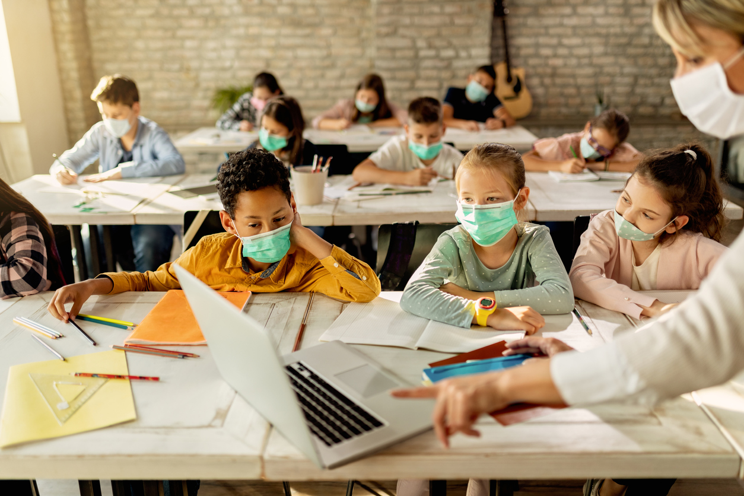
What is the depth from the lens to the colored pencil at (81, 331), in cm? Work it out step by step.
Edge pixels: (68, 318), (96, 345)
Actual size across the line of sight: about 8.5 cm
Apparent size = sqrt((96 - 68)^2 + (345 - 318)^2) = 39 px
Focal length: about 580 px
Distance from the camera = focal length * actual size / apparent size = 580 * 8.5 / 39 = 126.4 cm
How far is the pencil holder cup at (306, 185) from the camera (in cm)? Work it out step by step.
Edge pixels: (309, 165), (309, 205)
Actual size across the line of sight: about 16.4 cm
Apparent size = 205 - 165 = 40 px
Distance from the camera = focal length * actual size / apparent size = 580 * 16.4 / 40 = 237.8 cm
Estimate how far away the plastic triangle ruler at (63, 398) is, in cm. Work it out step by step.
Edge pixels: (31, 379), (107, 379)
Actual size across the line of sight: about 14.0 cm
Apparent size = 107 - 31 = 76 px
Distance from the camera = focal length * actual size / apparent size = 580 * 14.0 / 76 = 106.8 cm
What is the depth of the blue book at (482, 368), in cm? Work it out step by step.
Edge pixels: (422, 375), (530, 357)
Actual size across the line of sight: about 21.0 cm
Apparent size = sqrt((530 - 422)^2 + (375 - 357)^2) = 109 px
Distance from the camera = focal length * actual size / apparent size = 580 * 21.0 / 109 = 111.7 cm
